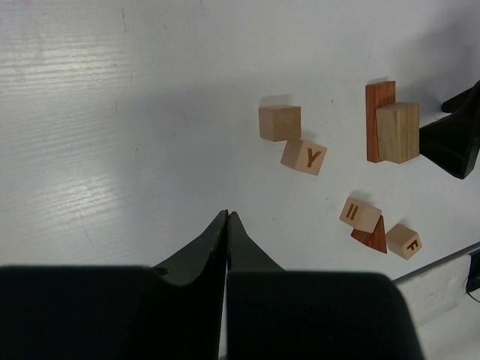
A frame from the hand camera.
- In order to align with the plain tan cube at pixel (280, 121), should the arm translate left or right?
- right
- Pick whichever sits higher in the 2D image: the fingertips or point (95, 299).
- the fingertips
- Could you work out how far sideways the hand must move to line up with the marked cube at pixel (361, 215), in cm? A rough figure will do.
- right 15cm
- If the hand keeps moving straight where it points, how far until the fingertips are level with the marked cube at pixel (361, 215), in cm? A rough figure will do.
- ~11cm
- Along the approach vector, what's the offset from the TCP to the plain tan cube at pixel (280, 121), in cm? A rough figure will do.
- ~13cm
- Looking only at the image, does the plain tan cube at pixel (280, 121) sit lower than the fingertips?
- no
